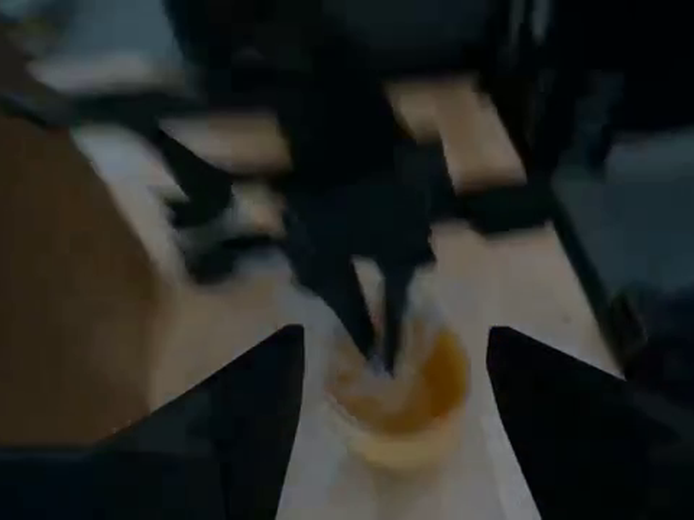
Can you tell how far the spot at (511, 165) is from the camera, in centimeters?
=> The depth is 53.8cm.
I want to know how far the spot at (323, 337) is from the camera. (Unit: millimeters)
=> Looks like 415mm.
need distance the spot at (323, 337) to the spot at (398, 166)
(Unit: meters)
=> About 0.242m apart.
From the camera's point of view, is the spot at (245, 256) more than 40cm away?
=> no
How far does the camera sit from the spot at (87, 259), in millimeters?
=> About 356mm.
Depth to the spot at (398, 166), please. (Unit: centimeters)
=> Close to 20.2cm.
